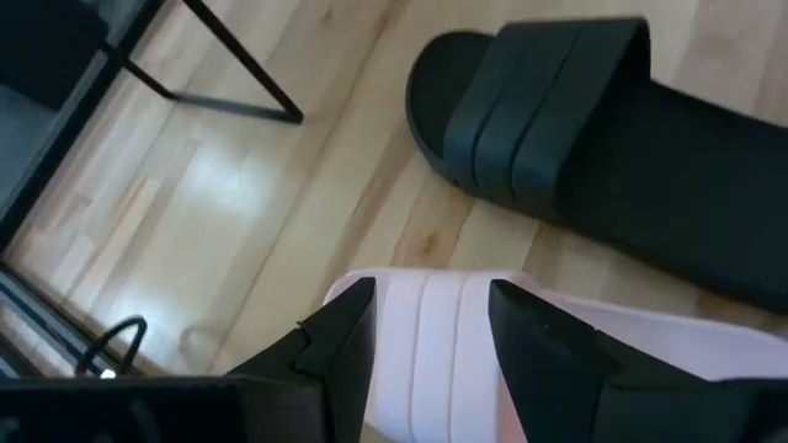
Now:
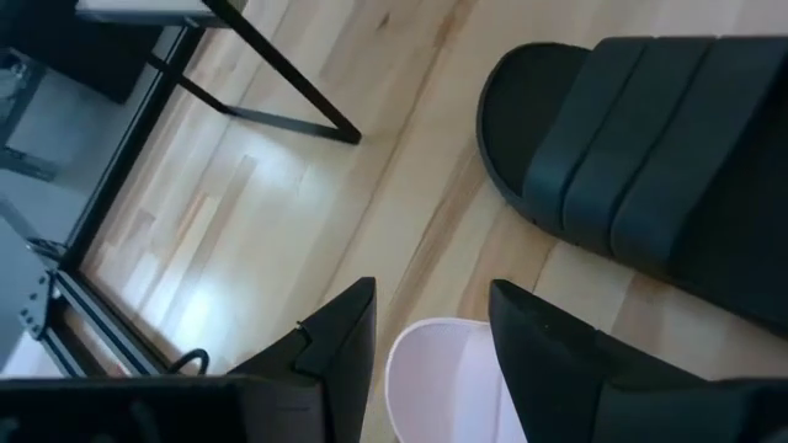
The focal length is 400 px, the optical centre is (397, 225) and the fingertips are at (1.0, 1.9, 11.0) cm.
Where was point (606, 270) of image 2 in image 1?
[516, 223]
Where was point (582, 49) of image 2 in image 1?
[488, 37]
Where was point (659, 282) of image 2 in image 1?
[558, 229]
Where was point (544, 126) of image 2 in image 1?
[461, 100]
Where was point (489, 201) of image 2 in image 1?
[417, 171]
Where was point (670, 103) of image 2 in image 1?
[553, 73]
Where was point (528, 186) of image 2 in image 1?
[447, 148]
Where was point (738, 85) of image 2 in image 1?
[602, 55]
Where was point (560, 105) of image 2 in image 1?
[473, 83]
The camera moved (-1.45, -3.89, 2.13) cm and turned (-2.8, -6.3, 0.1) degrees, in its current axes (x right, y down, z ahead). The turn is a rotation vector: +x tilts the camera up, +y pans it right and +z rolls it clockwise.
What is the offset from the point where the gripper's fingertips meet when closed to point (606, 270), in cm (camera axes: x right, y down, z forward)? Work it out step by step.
In image 1: (516, 223)
Lens distortion: small
With the camera's turn undone = (516, 223) rotated by (2.8, 6.3, -0.1) degrees = (566, 203)
Shift in y = 203 - 270 = -67 px
Pixels from centre = 203 - 225 = -22 px
Depth = (focal length · move down - pixels from centre · move ahead) / shift = (400 · (-3.89) - (-22) · 2.13) / (-67) = (-1556 - (-46.86)) / (-67) = -1509.14 / (-67) = 22.5 cm
Right of the camera ≈ 11.9 cm
Down from the camera ≈ 2.6 cm
From the fingertips = (right, down, depth) - fingertips = (11.9, 2.6, 22.5) - (1.0, 1.9, 11.0) = (10.9, 0.7, 11.5) cm
Between the fingers? no
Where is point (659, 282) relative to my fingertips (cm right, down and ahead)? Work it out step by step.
In image 1: (558, 229)
Lens distortion: small
With the camera's turn undone = (558, 229) rotated by (2.8, 6.3, -0.1) degrees = (612, 209)
Shift in y = 209 - 282 = -73 px
Pixels from centre = 209 - 225 = -16 px
Depth = (focal length · move down - pixels from centre · move ahead) / shift = (400 · (-3.89) - (-16) · 2.13) / (-73) = (-1556 - (-34.08)) / (-73) = -1521.92 / (-73) = 20.8 cm
Right of the camera = (x - centre x) · depth / focal length = (659 - 397) · 20.8 / 400 = 13.6 cm
Down from the camera = (y - centre y) · depth / focal length = (282 - 225) · 20.8 / 400 = 3.0 cm
From the fingertips = (right, down, depth) - fingertips = (13.6, 3.0, 20.8) - (1.0, 1.9, 11.0) = (12.6, 1.1, 9.8) cm
Between the fingers? no
